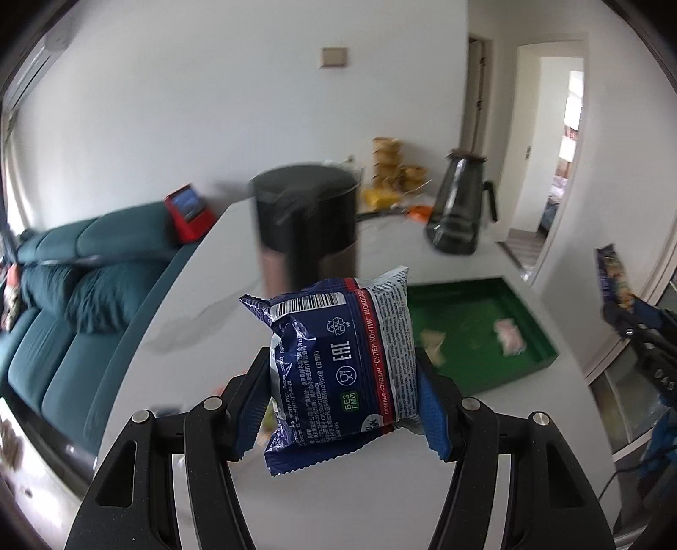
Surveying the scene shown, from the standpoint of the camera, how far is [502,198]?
1996 millimetres

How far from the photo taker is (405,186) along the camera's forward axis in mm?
863

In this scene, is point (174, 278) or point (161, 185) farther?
point (161, 185)

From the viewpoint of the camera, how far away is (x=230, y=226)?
696 millimetres

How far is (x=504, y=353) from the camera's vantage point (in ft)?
1.199

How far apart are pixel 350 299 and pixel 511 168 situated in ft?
8.251

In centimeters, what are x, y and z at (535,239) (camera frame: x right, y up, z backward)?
(232.1, 56.1, -242.4)

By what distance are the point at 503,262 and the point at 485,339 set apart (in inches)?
11.86

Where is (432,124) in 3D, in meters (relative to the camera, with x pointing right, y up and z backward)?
(0.334, 0.591, -0.774)

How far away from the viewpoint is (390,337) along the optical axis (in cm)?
9.8

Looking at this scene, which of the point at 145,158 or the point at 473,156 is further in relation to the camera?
the point at 145,158

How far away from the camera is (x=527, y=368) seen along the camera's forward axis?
0.303 meters

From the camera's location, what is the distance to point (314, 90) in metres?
0.712

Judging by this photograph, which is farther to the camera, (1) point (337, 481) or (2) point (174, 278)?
(2) point (174, 278)

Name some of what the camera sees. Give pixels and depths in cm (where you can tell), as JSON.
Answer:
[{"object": "tray", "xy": [478, 372], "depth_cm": 34.6}, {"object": "dark blue cookie-sandwich packet", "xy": [339, 364], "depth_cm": 9.2}, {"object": "teal sofa", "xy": [64, 296]}]

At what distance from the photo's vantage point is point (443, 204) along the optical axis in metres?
0.555

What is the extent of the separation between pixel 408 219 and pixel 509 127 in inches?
75.06

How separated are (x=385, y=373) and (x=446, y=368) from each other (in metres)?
0.313
